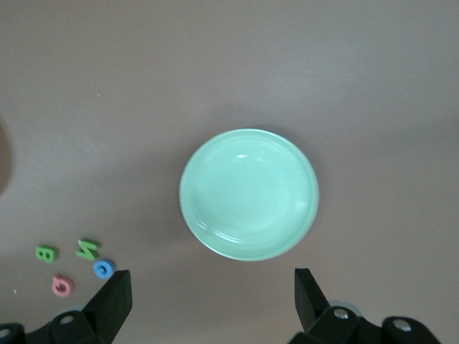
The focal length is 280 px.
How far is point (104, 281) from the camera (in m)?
0.47
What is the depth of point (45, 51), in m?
0.41
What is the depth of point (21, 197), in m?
0.45
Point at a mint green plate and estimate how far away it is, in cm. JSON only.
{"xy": [249, 189], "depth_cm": 42.2}
